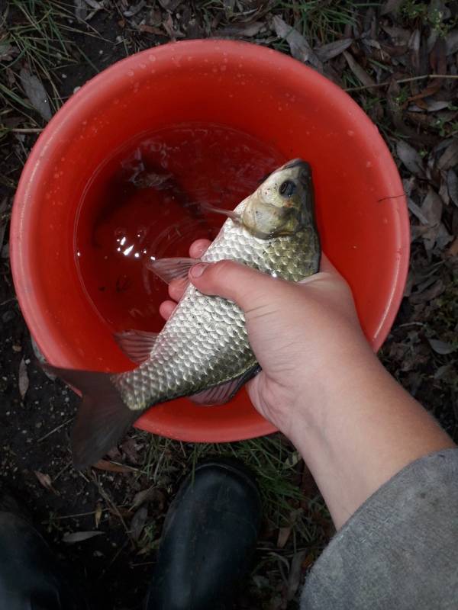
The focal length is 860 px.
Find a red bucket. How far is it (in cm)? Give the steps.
Position in the image: (240, 107)
Edge pixels: (11, 257), (383, 144)
Size in pixels = sqrt((383 - 11)**2 + (257 - 144)**2) = 389 px
True size ~ 25.2 cm
Distance = focal length * true size / size in pixels = 860 * 25.2 / 389 = 55.7 cm
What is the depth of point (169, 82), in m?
0.56
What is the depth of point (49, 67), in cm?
67.7
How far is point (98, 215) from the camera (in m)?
0.63
